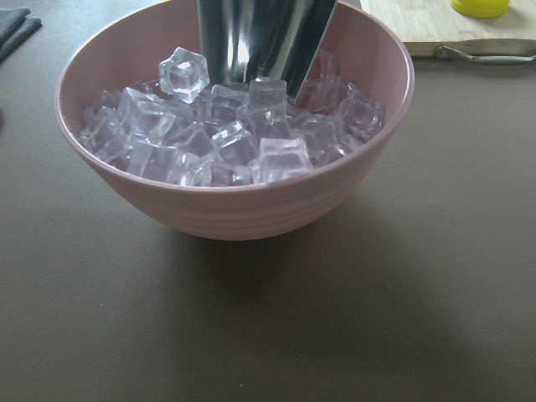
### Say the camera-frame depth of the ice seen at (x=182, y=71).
0.261 metres

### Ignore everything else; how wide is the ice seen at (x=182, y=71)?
0.036 metres

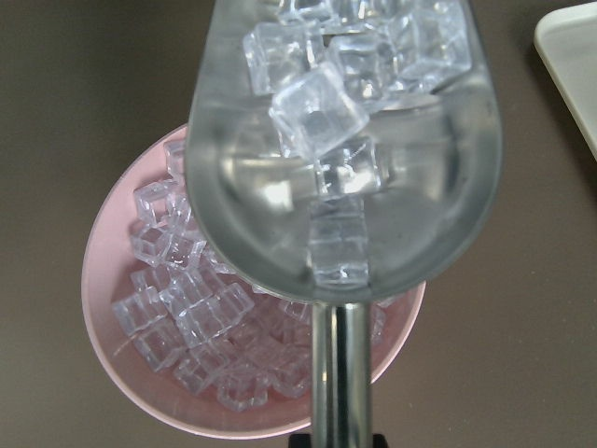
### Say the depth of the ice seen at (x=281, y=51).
0.143 metres

